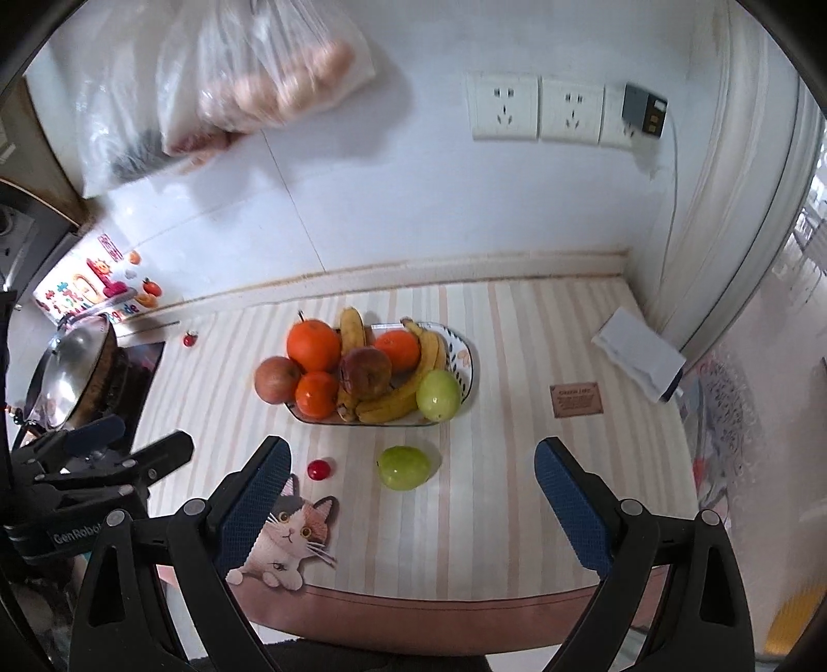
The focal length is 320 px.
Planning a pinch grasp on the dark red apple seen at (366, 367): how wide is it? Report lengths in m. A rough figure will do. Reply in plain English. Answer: It measures about 0.06 metres.
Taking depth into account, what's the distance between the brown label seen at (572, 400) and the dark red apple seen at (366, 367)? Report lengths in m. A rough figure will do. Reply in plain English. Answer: Roughly 0.28 metres in a straight line.
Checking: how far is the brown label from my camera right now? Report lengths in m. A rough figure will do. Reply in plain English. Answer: I'd say 0.39 metres.
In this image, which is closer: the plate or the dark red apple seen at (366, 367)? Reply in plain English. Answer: The dark red apple is closest.
